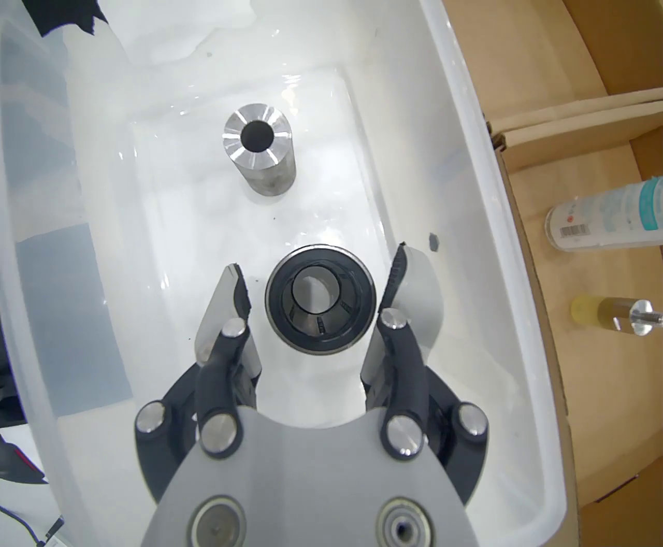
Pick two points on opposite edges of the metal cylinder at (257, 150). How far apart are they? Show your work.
Actual span ≈ 3.5 cm
Edges: (227, 154), (292, 146)
Span in pixels = sqrt((292 - 227)^2 + (154 - 146)^2) = 65 px
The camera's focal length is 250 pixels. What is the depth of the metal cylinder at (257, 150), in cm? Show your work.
Distance from the camera = focal length * actual span / span in pixels = 250 * 3.5 / 65 = 13.5 cm
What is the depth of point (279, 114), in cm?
13.3
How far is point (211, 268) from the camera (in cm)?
18.0
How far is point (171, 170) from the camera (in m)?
0.181
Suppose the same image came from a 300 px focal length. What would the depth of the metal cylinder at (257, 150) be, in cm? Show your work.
Distance from the camera = focal length * actual span / span in pixels = 300 * 3.5 / 65 = 16.2 cm
